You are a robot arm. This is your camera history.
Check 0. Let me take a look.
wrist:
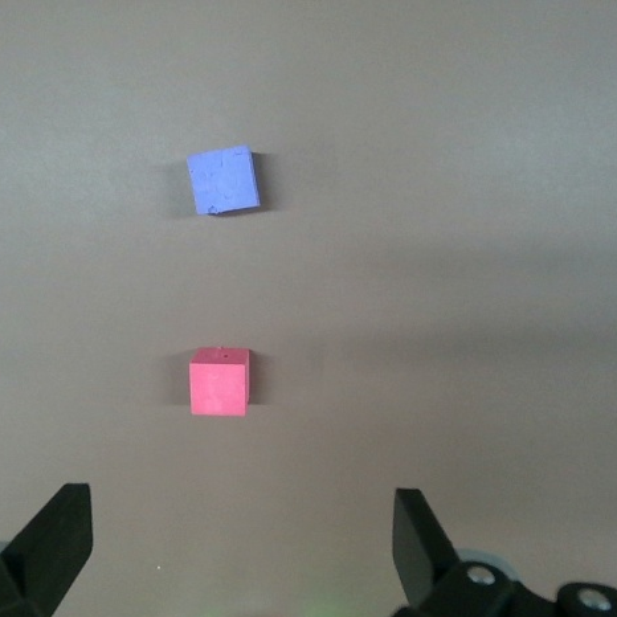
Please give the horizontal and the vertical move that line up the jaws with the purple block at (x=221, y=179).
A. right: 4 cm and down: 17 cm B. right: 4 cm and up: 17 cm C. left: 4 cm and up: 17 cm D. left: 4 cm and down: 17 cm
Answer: C.
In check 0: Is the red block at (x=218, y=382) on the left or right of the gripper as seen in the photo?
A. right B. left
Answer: B.
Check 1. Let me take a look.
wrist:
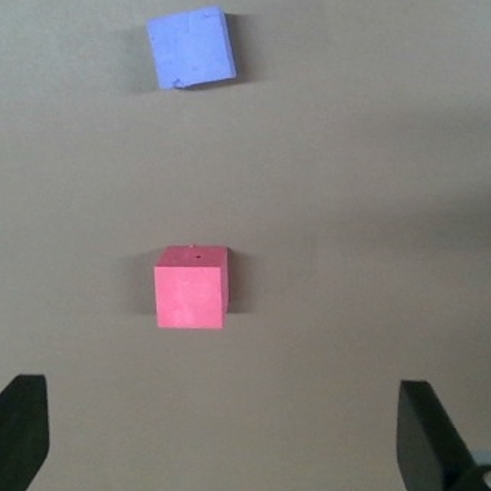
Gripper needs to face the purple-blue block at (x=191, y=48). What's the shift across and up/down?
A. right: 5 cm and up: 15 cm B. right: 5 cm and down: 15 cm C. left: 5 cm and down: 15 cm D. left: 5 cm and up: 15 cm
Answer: D.
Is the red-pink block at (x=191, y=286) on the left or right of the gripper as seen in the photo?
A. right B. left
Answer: B.
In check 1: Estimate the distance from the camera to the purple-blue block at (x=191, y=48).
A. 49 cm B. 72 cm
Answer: A.
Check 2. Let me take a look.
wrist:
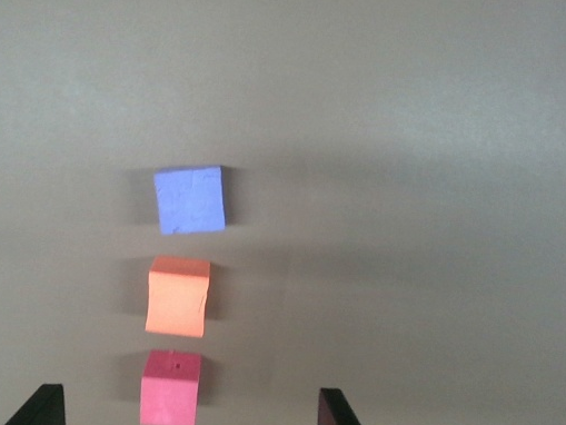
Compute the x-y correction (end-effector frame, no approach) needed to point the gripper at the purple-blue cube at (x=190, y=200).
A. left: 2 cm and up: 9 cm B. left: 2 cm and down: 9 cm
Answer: A.
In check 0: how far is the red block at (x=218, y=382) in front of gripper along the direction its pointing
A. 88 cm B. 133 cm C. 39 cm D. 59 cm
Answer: C.
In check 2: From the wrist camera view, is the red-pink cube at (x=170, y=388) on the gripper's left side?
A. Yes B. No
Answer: A.
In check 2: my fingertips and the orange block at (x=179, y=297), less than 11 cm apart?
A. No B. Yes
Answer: A.
